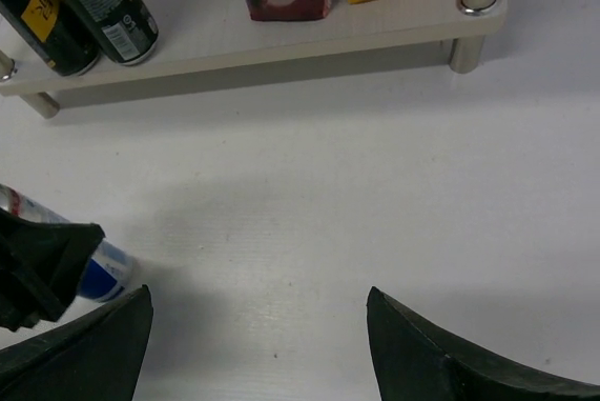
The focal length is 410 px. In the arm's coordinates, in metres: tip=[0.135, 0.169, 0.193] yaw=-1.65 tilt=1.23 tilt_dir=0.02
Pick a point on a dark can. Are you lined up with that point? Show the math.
Dark can: pixel (47, 25)
Going straight down, the gripper lands at: (332, 353)
Gap right in the image ≈ -0.216 m
Gap up in the image ≈ 0.268 m
Image right, in the arm's axes = (cos(yaw), sin(yaw)) = (cos(-1.65), sin(-1.65)) = (-0.079, -0.997)
Image up, in the arm's axes = (-sin(yaw), cos(yaw)) = (0.997, -0.079)
Move = gap right × image right + gap up × image up = -0.216 × (-0.079, -0.997) + 0.268 × (0.997, -0.079) = (0.284, 0.194) m
New position = tip + move = (0.135, 0.169) + (0.284, 0.194) = (0.419, 0.363) m
Distance to move = √(0.284² + 0.194²) = 0.344 m
Lined up (within 0.02 m)? 0.344 ≥ 0.02, so no
